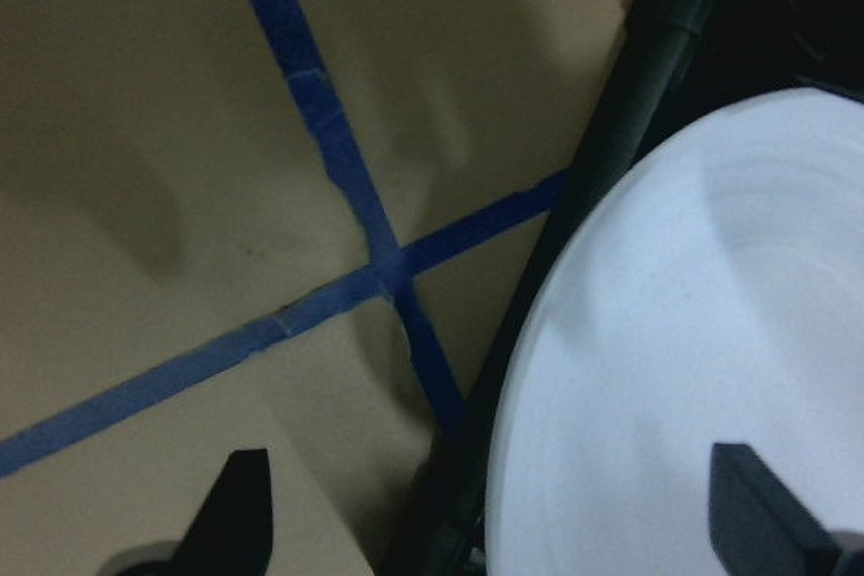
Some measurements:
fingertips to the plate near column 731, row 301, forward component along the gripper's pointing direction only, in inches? Roughly 2.2 in.
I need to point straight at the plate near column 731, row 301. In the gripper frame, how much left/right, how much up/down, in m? Right by 0.077 m, up by 0.024 m.
